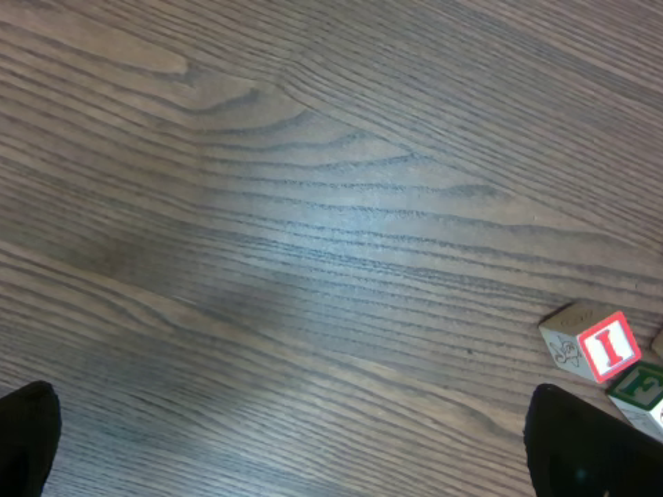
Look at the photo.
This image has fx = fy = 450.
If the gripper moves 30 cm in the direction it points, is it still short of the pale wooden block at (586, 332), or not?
No
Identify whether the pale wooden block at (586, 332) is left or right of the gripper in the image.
Right
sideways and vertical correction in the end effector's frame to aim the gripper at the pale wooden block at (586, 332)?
Right by 15.9 cm, down by 7.0 cm
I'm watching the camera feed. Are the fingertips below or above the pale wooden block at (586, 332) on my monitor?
Below
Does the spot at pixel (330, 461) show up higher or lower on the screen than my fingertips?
Lower
